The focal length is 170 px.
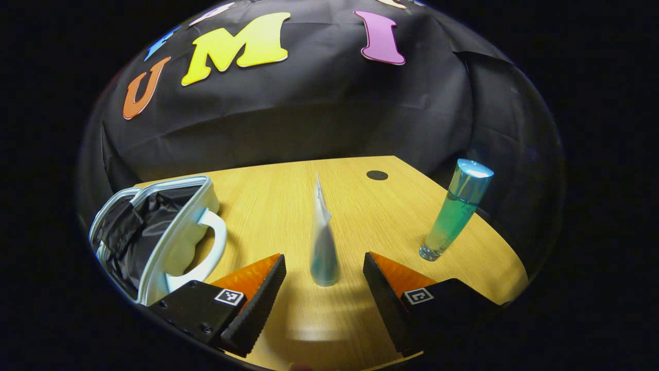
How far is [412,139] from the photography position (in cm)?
49.0

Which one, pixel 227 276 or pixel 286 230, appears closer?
pixel 227 276

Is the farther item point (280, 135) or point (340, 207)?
point (280, 135)

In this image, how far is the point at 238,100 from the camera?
0.33m

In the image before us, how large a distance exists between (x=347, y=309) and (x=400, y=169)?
1.300ft

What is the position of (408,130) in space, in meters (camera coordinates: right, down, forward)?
(0.263, -0.214, 0.466)

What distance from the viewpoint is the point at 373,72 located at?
1.139ft

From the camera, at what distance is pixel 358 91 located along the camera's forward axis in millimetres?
378

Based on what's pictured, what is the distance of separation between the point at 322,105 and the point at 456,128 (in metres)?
0.57

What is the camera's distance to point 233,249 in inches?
6.98

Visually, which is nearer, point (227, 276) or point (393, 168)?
point (227, 276)

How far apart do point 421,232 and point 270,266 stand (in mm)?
208

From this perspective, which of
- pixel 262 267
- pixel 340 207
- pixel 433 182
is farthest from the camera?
pixel 433 182

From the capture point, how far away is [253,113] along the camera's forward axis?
359 millimetres

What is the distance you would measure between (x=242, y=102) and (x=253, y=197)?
29.2 centimetres

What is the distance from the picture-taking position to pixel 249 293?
0.07m

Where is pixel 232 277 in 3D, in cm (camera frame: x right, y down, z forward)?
(-6.7, 7.2, 8.2)

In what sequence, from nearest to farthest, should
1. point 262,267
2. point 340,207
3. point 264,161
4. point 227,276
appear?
point 227,276 → point 262,267 → point 340,207 → point 264,161

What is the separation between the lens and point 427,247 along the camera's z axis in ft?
0.52

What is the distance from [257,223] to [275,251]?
2.67 inches

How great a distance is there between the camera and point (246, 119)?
0.36 metres

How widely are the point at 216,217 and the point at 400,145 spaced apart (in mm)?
542

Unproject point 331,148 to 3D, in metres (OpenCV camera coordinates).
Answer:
(0.008, -0.127, 0.464)
